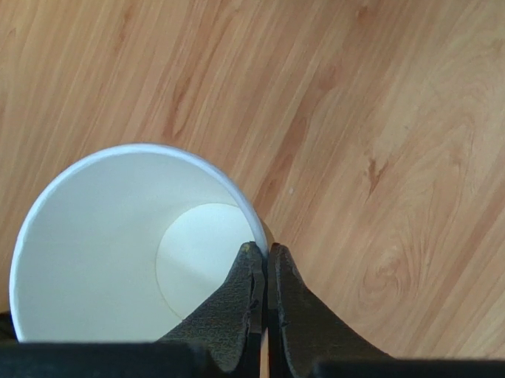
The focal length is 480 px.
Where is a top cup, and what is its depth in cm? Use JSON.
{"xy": [139, 222], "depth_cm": 17.8}
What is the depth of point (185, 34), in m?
0.375
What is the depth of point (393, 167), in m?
0.322
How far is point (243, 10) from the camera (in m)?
0.359
